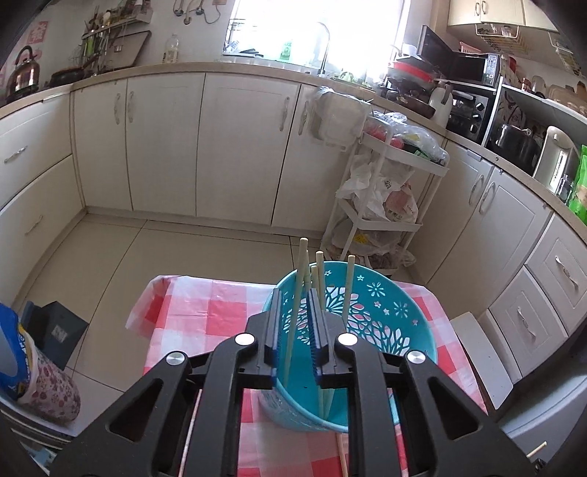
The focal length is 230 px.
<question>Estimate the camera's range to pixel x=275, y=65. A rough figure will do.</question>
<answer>Roughly 106 cm</answer>
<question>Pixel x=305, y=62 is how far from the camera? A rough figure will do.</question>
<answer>Roughly 107 cm</answer>
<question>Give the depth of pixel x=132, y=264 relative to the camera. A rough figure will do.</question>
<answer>Roughly 80 cm</answer>
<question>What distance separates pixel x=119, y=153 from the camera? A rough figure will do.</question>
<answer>Roughly 77 cm</answer>
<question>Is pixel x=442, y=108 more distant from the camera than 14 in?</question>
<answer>Yep</answer>
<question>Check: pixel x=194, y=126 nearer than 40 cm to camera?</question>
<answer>Nope</answer>
